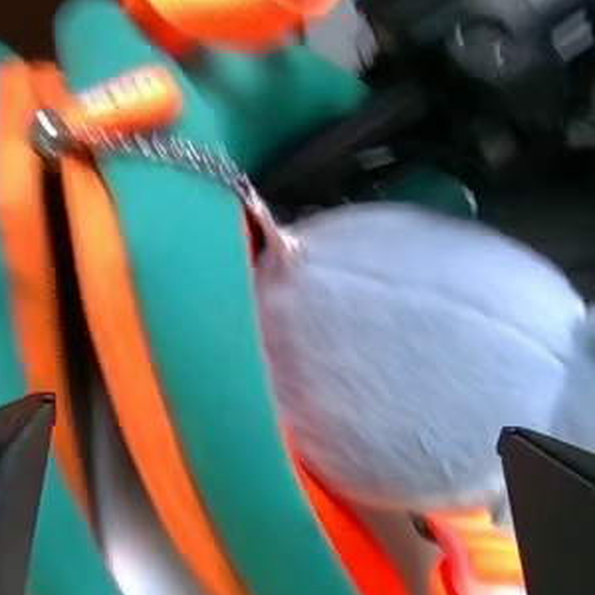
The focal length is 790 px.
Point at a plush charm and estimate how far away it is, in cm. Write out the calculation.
Location: (419, 334)
Edges: (450, 216), (493, 497)
Apparent size = √((493 - 450)² + (497 - 216)²) = 284 px
Real size ≈ 6.7 cm
Distance = focal length × real size / apparent size = 790 × 6.7 / 284 = 18.6 cm
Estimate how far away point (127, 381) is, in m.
0.16
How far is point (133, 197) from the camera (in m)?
0.15
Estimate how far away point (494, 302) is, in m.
0.17
